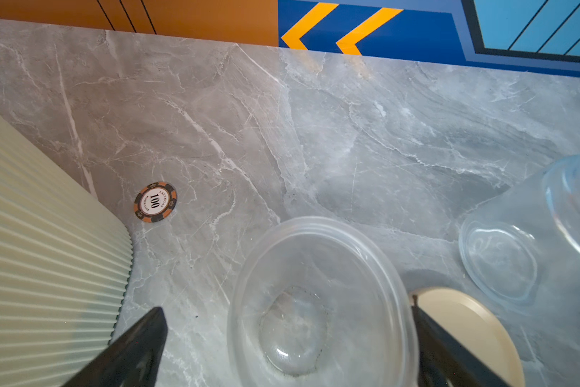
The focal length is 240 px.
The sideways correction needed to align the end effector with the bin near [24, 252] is 12 cm left.
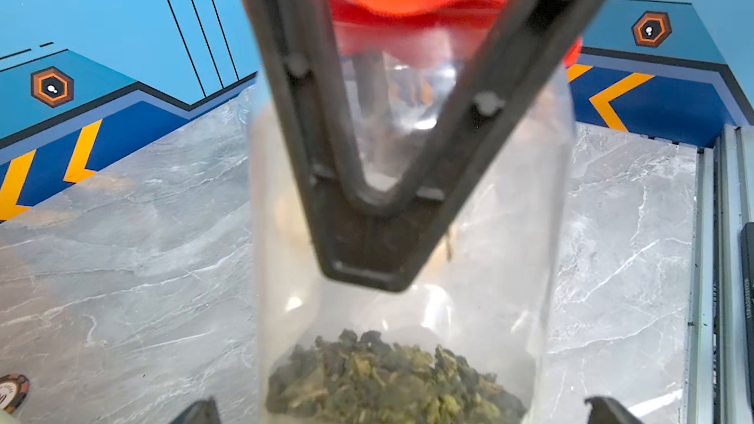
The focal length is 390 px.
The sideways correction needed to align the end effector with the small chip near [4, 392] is 32 cm left.
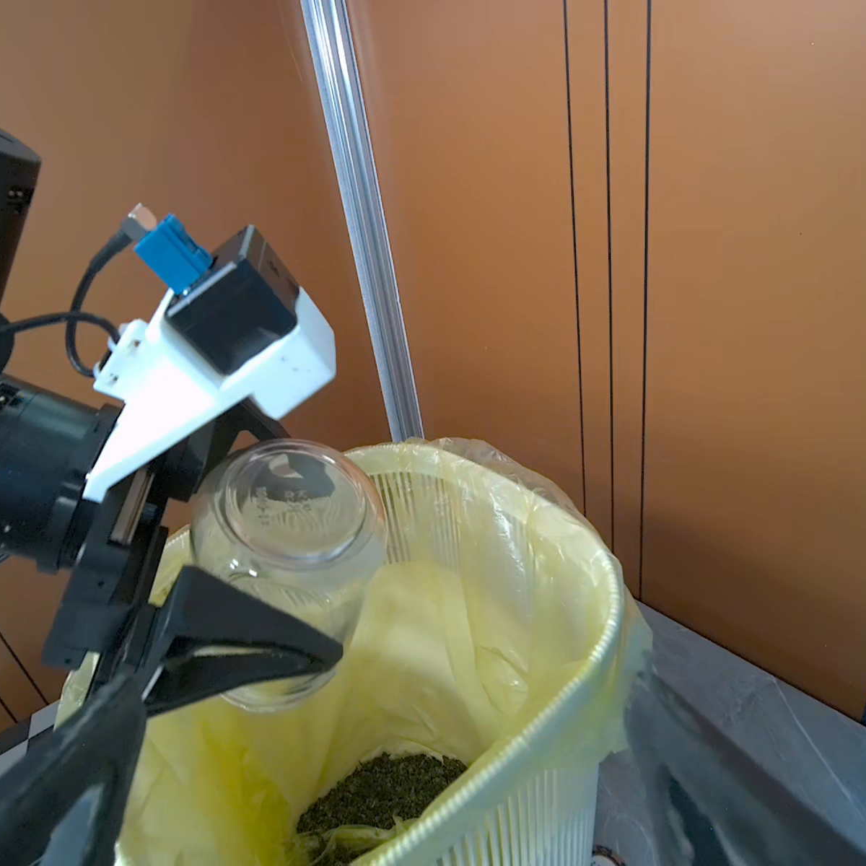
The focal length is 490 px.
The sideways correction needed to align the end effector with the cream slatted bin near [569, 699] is 7 cm right.
